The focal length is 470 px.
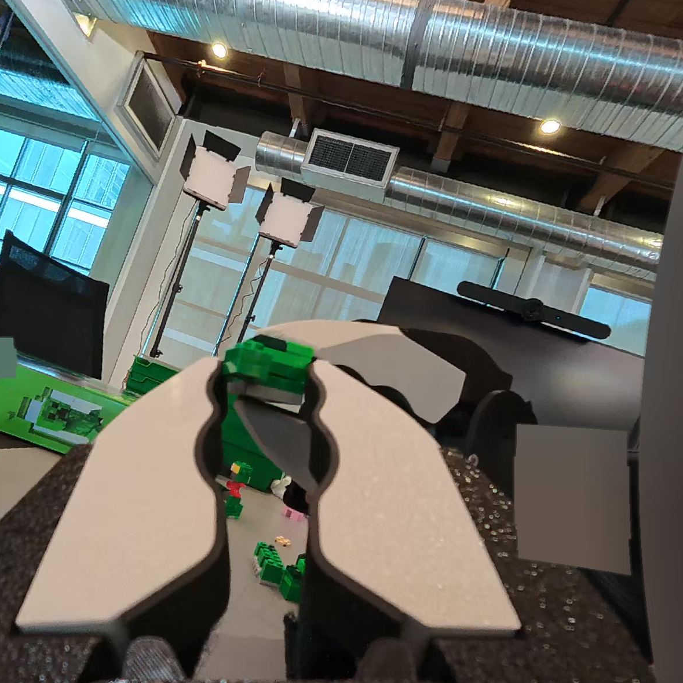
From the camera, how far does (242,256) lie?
4.674 m

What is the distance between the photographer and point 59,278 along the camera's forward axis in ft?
4.558

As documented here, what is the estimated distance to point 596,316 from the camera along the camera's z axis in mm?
4535

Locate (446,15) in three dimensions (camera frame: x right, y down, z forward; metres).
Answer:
(0.451, -1.522, 2.568)

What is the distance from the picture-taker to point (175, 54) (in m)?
3.949

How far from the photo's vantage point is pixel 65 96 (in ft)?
13.069

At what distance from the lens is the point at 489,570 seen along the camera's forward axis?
71 mm

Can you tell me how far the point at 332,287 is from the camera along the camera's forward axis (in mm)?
4635

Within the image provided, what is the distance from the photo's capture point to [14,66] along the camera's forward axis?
12.559ft

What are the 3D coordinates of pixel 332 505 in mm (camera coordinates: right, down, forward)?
(-2, 29, 79)

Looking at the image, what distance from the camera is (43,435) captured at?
0.442 metres

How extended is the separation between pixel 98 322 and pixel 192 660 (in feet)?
5.194

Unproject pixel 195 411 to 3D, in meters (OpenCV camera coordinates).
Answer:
(-0.033, 0.016, 0.099)

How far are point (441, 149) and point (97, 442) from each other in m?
4.328
